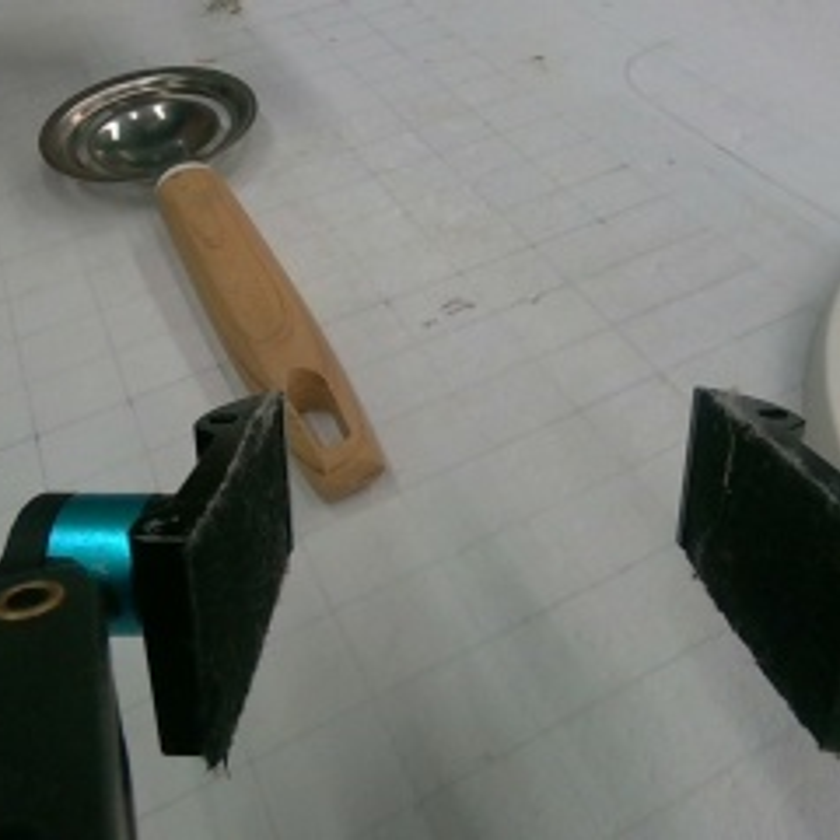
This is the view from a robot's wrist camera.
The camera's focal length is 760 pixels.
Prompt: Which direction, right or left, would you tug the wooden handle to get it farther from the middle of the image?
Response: left

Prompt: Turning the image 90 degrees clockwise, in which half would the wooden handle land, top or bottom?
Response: top

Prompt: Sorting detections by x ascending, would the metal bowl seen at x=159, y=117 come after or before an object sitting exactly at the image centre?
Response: before

